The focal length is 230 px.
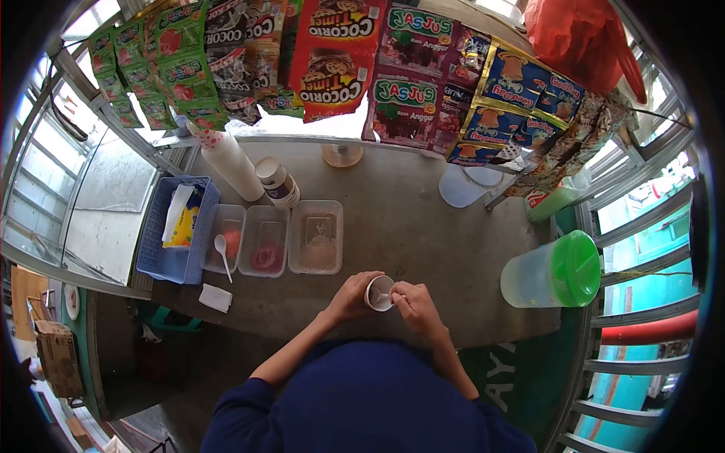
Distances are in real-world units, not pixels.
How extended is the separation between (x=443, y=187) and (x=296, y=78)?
1.622ft

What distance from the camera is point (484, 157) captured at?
0.314 m

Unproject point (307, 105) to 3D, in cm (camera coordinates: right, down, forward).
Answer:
(-4.1, -11.4, 18.2)

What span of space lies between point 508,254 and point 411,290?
15.39 inches

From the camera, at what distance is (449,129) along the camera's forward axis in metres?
0.264

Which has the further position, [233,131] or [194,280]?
[194,280]

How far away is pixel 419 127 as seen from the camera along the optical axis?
207 millimetres

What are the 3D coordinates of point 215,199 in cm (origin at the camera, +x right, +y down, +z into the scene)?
(-37.7, -9.4, 54.9)

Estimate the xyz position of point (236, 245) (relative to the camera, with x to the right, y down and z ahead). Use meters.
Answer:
(-0.292, 0.031, 0.531)

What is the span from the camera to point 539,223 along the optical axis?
577 mm

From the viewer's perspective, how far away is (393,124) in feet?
0.677

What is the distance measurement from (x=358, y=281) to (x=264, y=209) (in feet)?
1.012

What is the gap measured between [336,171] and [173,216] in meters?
0.451

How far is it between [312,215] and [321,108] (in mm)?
392

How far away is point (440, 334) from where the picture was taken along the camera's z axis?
1.111 feet

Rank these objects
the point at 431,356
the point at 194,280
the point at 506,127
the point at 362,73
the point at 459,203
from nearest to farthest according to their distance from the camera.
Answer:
1. the point at 362,73
2. the point at 506,127
3. the point at 431,356
4. the point at 194,280
5. the point at 459,203

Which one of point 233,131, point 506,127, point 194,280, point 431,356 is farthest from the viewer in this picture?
point 194,280

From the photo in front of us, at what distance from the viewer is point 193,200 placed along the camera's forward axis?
51.6 cm

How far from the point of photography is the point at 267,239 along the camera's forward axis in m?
0.543

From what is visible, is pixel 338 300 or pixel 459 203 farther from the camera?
pixel 459 203

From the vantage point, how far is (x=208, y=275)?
0.512 meters

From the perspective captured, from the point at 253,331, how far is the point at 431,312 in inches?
15.91
